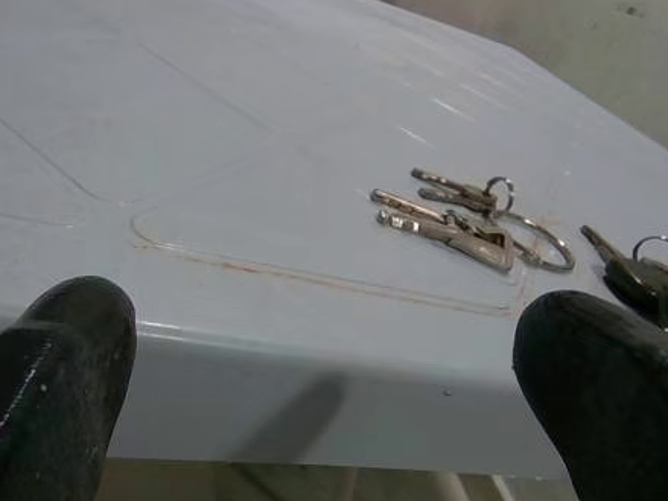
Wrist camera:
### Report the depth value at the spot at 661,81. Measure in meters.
Looks like 0.971 meters.

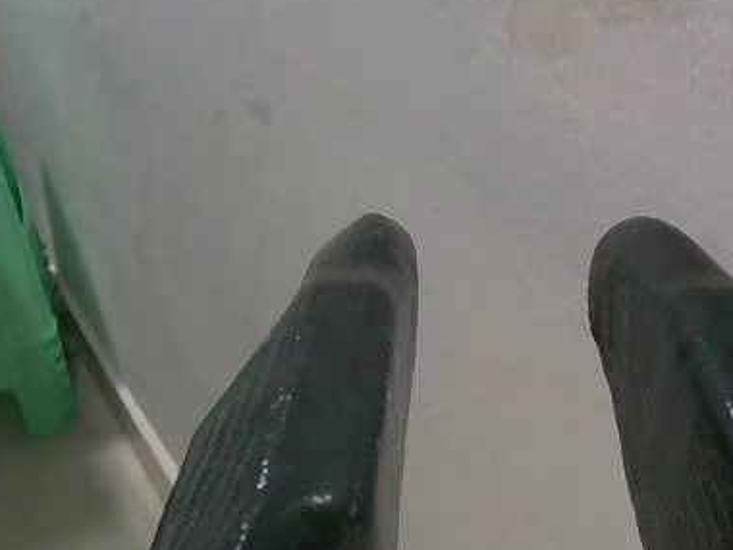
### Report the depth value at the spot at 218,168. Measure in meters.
Looks like 0.597 meters.

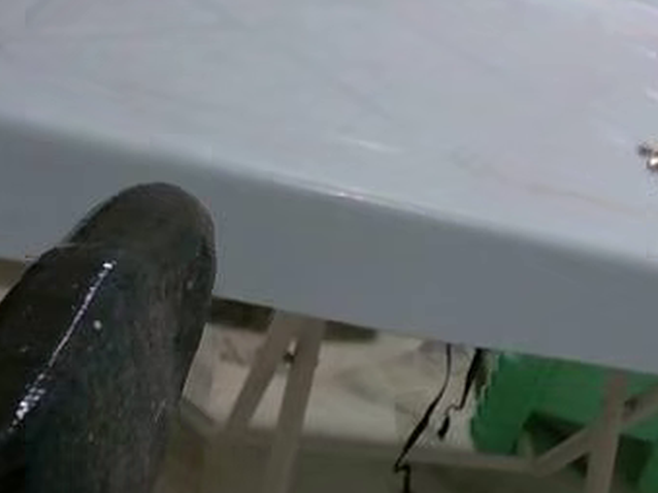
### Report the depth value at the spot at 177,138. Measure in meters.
Looks like 0.228 meters.

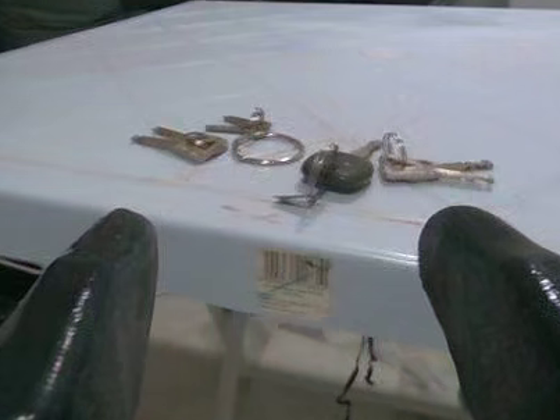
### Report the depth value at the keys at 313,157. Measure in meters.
Looks like 0.290 meters.

